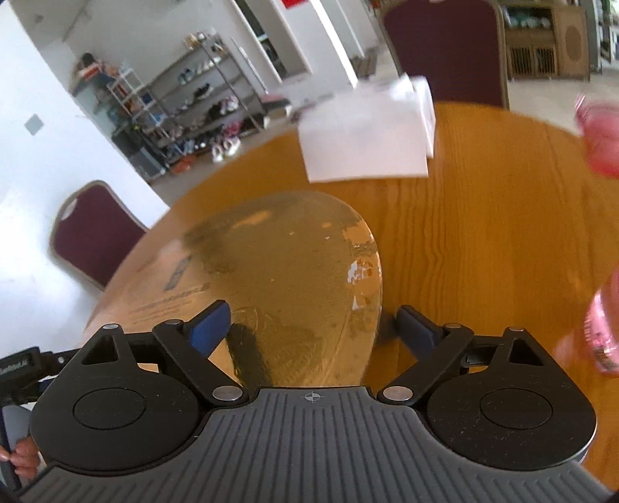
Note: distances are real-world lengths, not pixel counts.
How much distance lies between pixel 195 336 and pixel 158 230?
48.5 centimetres

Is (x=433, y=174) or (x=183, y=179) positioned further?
(x=183, y=179)

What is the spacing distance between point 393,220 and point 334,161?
105 millimetres

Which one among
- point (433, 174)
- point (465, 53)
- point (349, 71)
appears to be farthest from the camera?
point (349, 71)

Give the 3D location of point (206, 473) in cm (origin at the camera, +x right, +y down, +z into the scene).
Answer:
(-1.8, 3.8, 3.5)

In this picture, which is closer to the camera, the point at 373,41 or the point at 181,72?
the point at 181,72

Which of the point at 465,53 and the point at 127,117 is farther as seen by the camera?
the point at 127,117

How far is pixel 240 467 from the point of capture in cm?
3.7

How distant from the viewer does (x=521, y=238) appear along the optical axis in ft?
0.659

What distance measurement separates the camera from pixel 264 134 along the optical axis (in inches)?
98.12

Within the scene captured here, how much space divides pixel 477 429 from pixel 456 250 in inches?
8.05

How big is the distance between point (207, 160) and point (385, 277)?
9.710 feet

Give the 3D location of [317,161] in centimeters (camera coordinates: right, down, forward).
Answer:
(0.0, -10.2, 33.6)

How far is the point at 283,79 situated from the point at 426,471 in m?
2.868

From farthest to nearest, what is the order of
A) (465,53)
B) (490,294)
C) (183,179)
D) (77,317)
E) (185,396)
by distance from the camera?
(183,179) → (77,317) → (465,53) → (490,294) → (185,396)

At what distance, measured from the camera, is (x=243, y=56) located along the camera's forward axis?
86.38 inches

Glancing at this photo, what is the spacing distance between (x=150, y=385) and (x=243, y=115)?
2.954 m

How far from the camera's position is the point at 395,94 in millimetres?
259

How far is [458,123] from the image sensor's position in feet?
1.047

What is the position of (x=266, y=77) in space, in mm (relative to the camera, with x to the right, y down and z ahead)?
(-475, -1598, 2364)

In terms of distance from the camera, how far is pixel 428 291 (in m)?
0.216

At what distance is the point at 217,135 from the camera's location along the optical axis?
2.804 metres

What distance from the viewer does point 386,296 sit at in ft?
0.746
